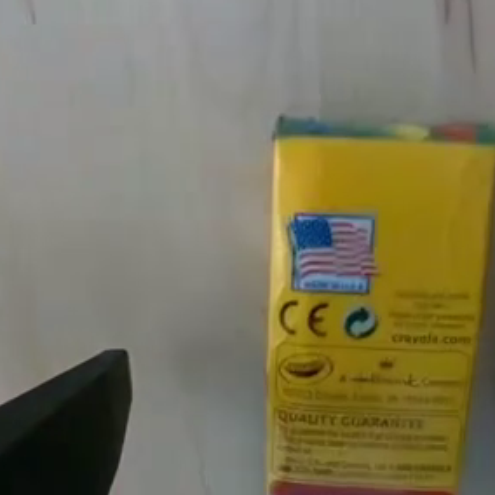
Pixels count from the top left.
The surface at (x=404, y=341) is 16 mm above the table.
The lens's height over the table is 107 mm.
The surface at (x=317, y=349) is 16 mm above the table.
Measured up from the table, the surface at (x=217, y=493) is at 0 mm.
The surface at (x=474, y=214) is 15 mm above the table.
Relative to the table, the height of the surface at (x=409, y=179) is 15 mm.
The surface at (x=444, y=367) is 16 mm above the table.
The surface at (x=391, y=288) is 15 mm above the table.
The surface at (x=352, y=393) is 16 mm above the table.
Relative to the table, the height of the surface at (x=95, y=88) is 0 mm.
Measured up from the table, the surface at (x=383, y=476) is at 16 mm.
